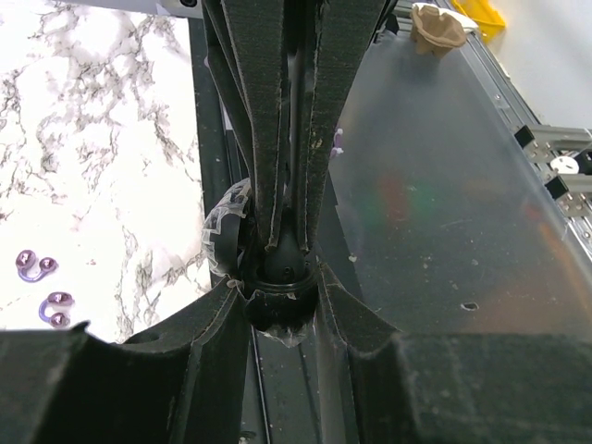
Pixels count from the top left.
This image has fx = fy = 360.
depth of the purple earbuds near (25, 259)
0.321 metres.

Can you tell how far pixel (96, 43) is from the camera?
0.486 metres.

Please determine how far apart pixel (153, 118) and the purple earbuds near (25, 259) are.
0.215 metres.

Estimate the true distance between pixel (96, 43) and pixel (183, 43).
0.116 metres.

Please determine whether pixel (533, 50) is closer to the camera than pixel (153, 118).
No.

what's the real distance pixel (550, 73) to pixel (138, 329)
2.636 metres.

Tell me how far it is between pixel (533, 50) and pixel (217, 357).
2.826 metres.

Is the distance from the camera to pixel (183, 43) smaller than the distance from the camera to pixel (138, 329)?
No.

